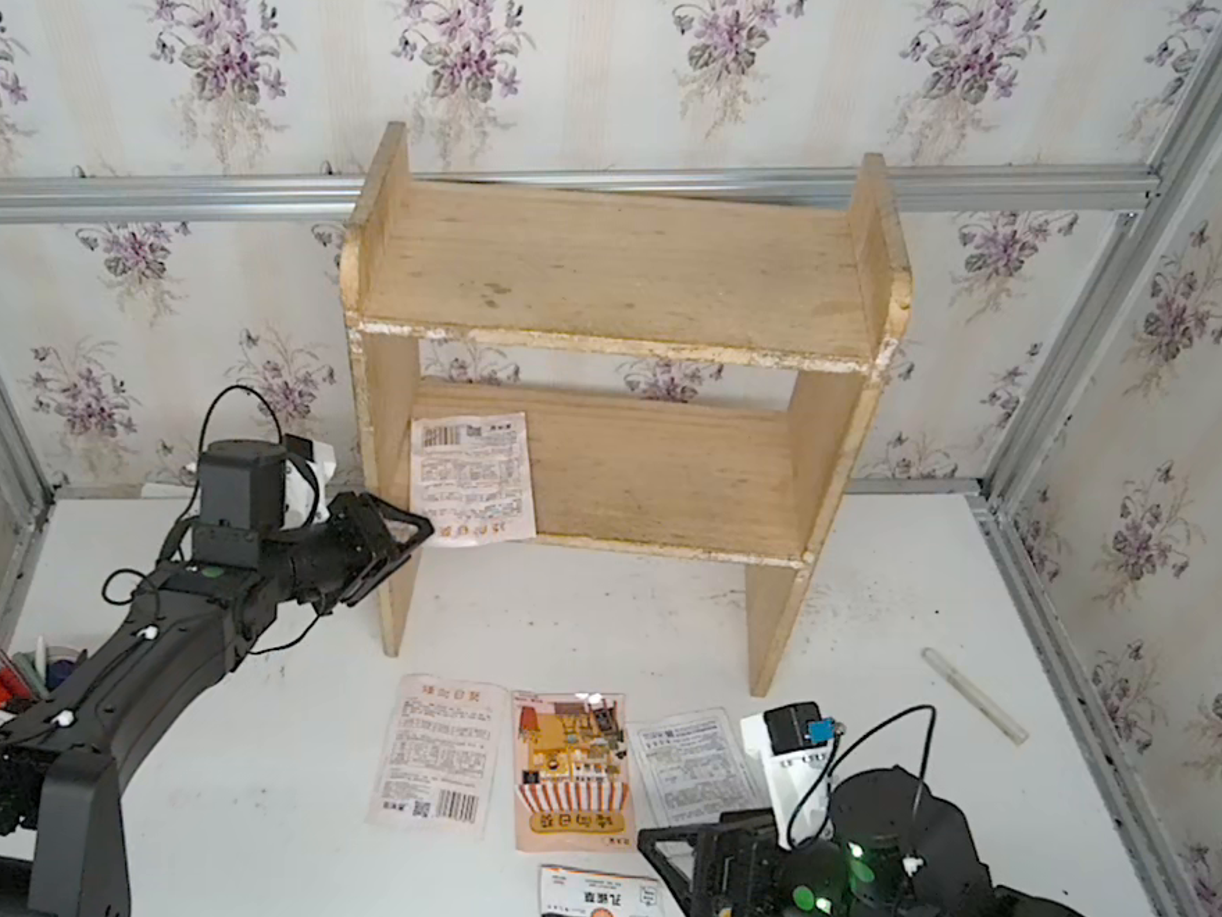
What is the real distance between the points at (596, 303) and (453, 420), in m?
0.265
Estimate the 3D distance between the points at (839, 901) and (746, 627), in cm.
50.7
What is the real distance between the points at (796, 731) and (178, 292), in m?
0.780
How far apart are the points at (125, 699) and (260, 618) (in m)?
0.160
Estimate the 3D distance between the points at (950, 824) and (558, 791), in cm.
46.7
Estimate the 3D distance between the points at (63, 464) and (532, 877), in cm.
75.8
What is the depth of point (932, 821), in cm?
55.0
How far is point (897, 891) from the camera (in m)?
0.568
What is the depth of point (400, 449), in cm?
96.0
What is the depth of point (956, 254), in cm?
104.9
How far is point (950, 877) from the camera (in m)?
0.551
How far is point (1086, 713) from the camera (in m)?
1.088
